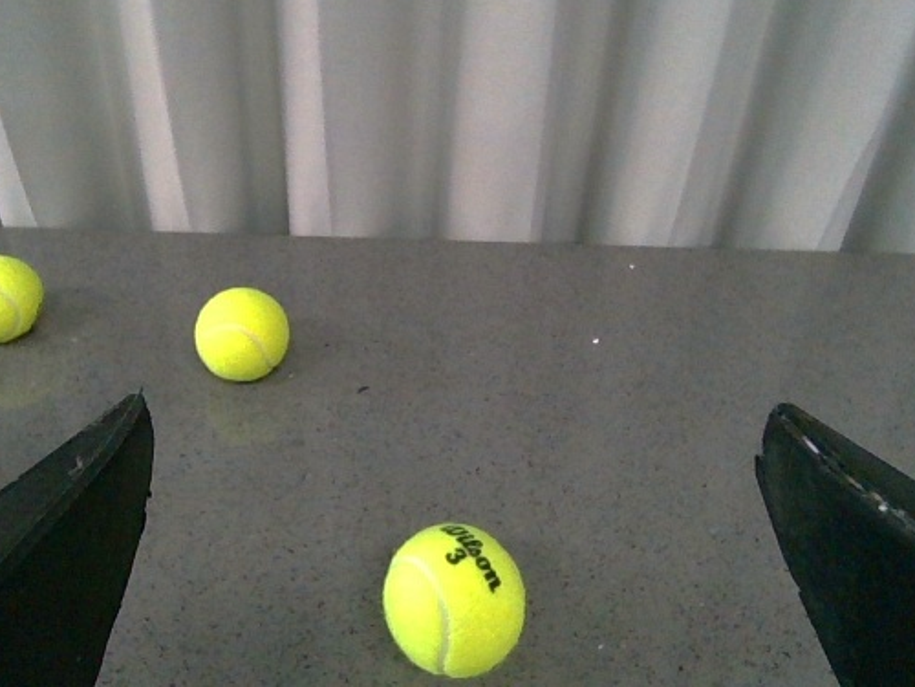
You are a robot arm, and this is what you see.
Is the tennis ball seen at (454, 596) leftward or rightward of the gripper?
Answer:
Right.
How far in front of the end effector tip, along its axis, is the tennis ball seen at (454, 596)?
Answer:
0.125 m.
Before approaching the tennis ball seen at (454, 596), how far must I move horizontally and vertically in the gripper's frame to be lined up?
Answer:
0.022 m to the right, 0.218 m down.
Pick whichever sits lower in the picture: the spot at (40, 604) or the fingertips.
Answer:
The spot at (40, 604).
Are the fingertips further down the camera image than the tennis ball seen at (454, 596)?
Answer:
No.
